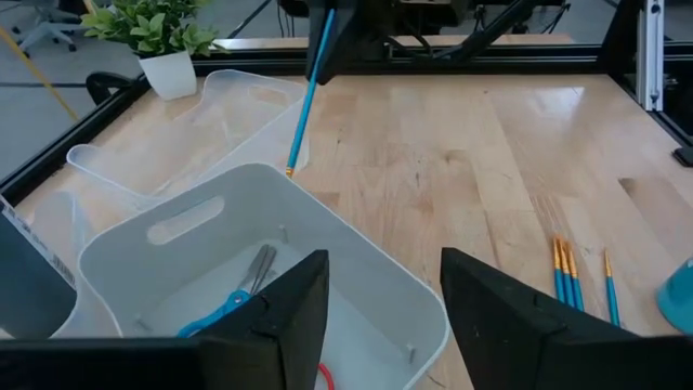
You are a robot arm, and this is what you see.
Is the gripper currently to the right of the blue scissors at (261,264), so that it must move left?
Options: No | Yes
Yes
How far does the hand have to reach forward to get level with the blue scissors at (261,264)?
Options: 15.9 cm | 33.9 cm
15.9 cm
Looking at this wrist-camera photo, should the end effector go up or down to be pointed right at the blue scissors at (261,264)?
Options: down | up
down
